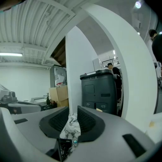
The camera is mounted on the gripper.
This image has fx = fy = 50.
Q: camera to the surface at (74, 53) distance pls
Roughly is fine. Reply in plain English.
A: Approximately 1.1 metres.
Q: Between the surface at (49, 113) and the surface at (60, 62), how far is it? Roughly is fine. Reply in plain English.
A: Approximately 2.7 metres.
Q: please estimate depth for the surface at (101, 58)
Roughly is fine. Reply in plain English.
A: Somewhere near 5.8 metres.
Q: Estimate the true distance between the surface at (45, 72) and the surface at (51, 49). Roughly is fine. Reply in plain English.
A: Approximately 1.9 metres.
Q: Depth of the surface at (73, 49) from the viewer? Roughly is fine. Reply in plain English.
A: 1.1 metres, roughly.
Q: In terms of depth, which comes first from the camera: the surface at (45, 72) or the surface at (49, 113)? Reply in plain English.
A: The surface at (49, 113), I think.
